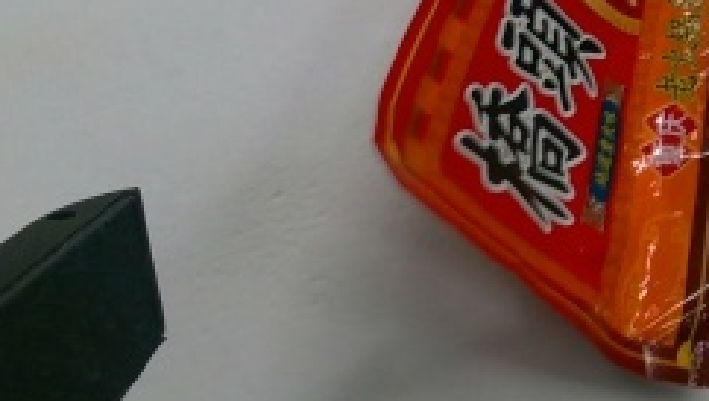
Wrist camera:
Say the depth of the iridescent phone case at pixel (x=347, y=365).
No iridescent phone case in view, so I can't say.
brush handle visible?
no
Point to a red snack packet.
(x=561, y=130)
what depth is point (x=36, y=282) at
I'd estimate 7.0 cm.
